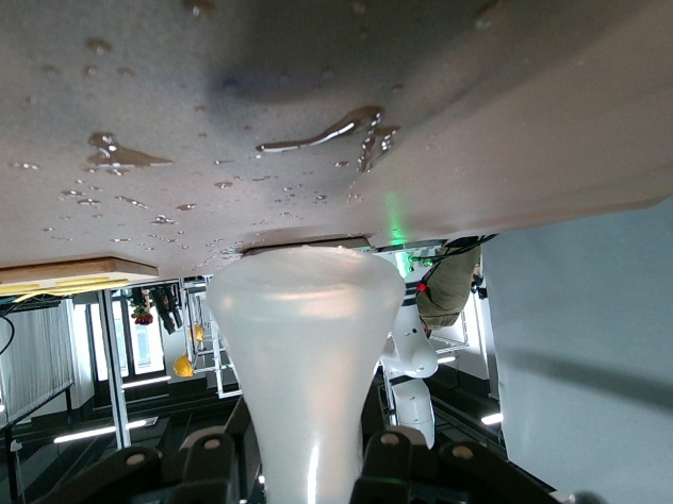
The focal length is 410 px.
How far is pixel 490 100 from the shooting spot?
12.4cm

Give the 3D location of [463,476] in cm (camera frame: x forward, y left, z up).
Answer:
(9.9, -3.1, -5.5)

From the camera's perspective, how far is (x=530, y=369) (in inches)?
76.40

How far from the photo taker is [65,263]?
0.433m

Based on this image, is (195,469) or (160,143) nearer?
(195,469)

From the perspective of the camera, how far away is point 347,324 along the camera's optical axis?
132mm

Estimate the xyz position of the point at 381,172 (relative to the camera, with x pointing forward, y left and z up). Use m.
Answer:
(0.206, -0.023, 0.040)

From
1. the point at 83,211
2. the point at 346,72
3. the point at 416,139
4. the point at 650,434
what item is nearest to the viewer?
the point at 346,72

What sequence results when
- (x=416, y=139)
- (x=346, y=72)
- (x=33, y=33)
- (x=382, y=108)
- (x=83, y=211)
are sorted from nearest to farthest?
(x=33, y=33), (x=346, y=72), (x=382, y=108), (x=416, y=139), (x=83, y=211)

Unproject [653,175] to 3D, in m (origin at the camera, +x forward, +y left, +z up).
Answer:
(0.355, -0.277, 0.067)

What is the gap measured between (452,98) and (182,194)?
0.133 metres

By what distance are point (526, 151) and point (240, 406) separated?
0.172 metres

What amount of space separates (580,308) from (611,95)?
1.738 meters

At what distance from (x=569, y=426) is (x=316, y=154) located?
203.2 centimetres

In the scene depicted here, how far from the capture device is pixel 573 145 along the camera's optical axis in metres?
0.199

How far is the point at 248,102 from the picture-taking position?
10.4cm

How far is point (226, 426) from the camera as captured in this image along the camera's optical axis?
12.6 cm

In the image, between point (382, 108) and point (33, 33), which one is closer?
point (33, 33)

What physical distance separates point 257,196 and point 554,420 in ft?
6.730

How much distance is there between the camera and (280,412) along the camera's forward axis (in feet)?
0.428

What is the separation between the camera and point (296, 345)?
0.128 meters

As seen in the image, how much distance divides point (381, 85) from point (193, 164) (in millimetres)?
80

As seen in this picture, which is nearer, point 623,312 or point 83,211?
point 83,211
